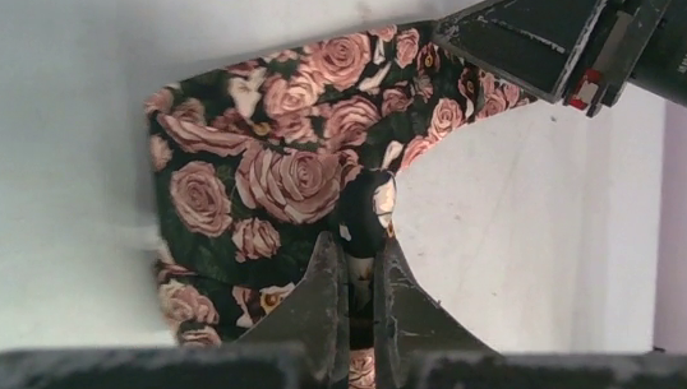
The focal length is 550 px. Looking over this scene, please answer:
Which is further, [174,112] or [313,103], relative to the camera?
[313,103]

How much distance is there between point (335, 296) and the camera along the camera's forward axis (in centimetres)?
9.9

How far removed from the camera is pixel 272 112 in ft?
0.74

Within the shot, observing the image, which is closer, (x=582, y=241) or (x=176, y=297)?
(x=176, y=297)

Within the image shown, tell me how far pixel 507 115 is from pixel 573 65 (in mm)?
139

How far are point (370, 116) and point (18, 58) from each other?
0.15 metres

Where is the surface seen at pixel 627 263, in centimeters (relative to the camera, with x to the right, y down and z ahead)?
(33.4, 8.1, 62.4)

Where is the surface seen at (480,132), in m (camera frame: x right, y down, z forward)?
(0.091, -0.042, 0.358)

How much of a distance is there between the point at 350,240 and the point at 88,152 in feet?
0.33

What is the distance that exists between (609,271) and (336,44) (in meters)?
0.46

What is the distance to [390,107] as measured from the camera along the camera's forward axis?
0.28 m

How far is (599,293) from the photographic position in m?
0.55

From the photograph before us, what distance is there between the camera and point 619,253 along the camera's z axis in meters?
0.60

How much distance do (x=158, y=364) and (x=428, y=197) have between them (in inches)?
11.39

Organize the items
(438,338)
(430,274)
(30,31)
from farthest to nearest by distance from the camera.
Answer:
1. (430,274)
2. (30,31)
3. (438,338)

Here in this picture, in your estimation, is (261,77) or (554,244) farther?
(554,244)

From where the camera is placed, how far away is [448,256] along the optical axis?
33.8 cm

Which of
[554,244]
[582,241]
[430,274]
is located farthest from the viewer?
[582,241]

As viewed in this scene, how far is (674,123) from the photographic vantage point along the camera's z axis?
0.72m

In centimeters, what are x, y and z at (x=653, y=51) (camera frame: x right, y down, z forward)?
(14.1, -6.5, 23.8)

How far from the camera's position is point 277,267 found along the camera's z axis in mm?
203

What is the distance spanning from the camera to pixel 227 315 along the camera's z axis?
7.74 inches

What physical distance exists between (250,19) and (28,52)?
0.08 meters
